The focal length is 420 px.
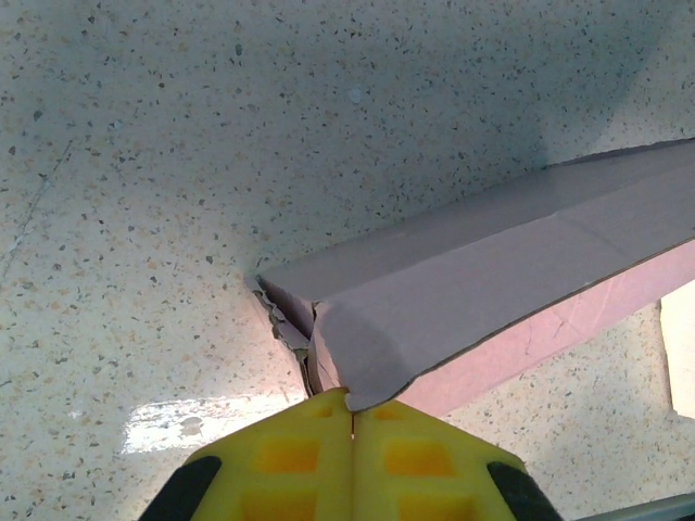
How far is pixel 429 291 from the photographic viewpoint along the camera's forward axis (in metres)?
0.097

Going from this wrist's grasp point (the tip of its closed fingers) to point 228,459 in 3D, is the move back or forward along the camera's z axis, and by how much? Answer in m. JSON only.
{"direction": "back", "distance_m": 0.030}

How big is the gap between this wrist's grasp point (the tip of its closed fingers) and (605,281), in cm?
6.7

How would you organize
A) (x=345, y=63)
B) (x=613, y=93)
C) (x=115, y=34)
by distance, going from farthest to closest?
(x=613, y=93) → (x=345, y=63) → (x=115, y=34)

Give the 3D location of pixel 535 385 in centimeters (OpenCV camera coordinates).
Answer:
(12.8, 8.5, 28.5)

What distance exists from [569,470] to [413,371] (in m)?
0.297

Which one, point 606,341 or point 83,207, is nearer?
point 83,207

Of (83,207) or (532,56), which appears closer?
(83,207)

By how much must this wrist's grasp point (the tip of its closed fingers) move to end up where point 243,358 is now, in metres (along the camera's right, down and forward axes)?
(-0.056, 0.018, 0.129)

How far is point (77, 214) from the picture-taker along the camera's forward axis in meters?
0.193

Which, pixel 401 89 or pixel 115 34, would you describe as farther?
pixel 401 89

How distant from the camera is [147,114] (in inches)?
7.81

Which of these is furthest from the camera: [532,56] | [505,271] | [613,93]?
[613,93]

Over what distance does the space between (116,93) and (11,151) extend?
5.1 centimetres

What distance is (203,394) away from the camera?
0.217 metres

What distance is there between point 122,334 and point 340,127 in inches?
6.01

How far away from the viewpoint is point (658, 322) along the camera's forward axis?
1.040ft

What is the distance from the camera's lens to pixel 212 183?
0.210m

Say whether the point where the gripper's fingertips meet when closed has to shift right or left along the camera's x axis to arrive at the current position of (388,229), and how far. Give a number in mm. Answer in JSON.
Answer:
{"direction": "right", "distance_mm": 21}

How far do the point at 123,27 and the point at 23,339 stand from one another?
15.0 centimetres

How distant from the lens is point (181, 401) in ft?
0.703

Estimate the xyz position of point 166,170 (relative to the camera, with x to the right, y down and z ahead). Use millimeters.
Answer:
(-87, -43, 203)

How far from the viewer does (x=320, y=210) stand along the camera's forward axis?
0.750 ft

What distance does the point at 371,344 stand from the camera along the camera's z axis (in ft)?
0.282

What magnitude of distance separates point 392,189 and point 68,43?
169mm

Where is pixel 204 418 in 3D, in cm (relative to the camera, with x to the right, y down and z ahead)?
(-7.4, 8.2, 21.9)

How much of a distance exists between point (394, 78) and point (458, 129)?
49 millimetres
